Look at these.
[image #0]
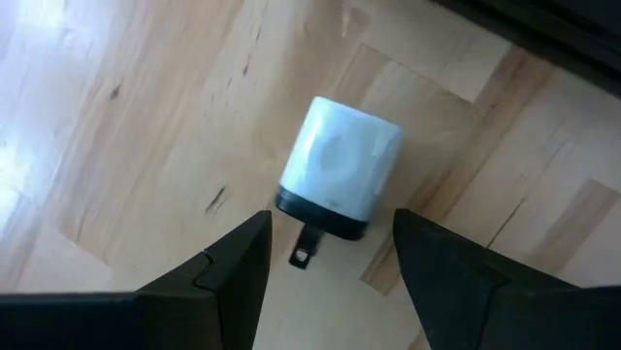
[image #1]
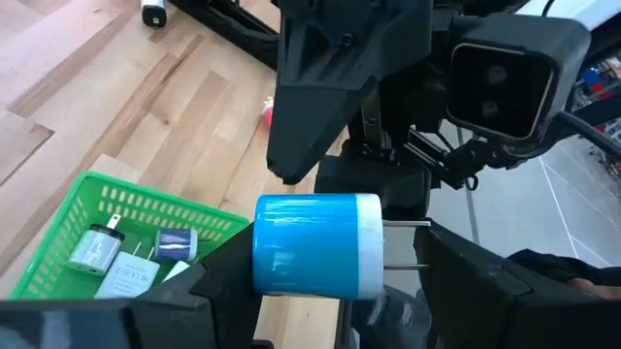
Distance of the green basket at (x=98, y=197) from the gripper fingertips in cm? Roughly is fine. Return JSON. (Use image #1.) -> {"result_cm": 26}
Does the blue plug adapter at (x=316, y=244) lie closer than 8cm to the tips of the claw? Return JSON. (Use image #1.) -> {"result": true}
